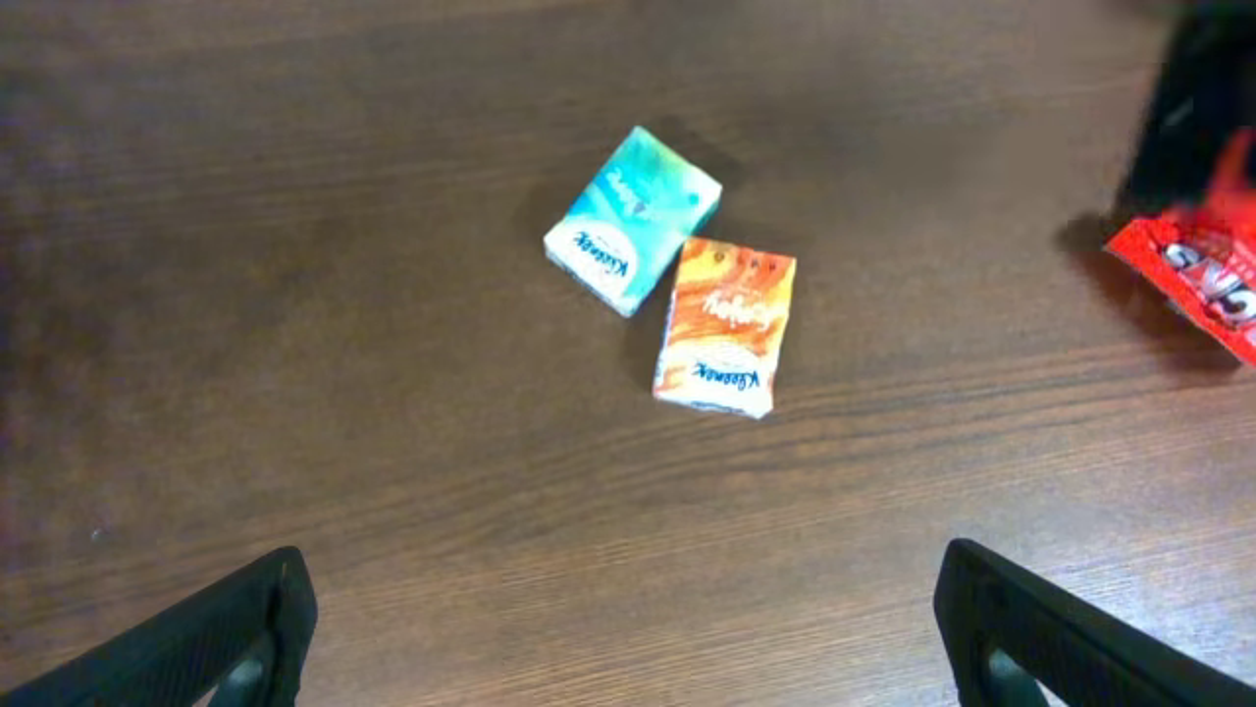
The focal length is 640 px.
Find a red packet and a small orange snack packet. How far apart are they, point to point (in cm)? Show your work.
Red packet: at (1188, 246), depth ≈ 31.5 cm
Small orange snack packet: at (734, 281), depth ≈ 29.2 cm
Offset across the image ≈ 23.2 cm
Depth offset = 31.5 − 29.2 = 2.3 cm
Straight-line distance = √(offset across the image² + depth offset²) = √(23.2² + 2.3²) = 23.3 cm
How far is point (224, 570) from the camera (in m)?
0.276
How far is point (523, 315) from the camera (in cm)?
31.1
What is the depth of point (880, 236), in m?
0.336
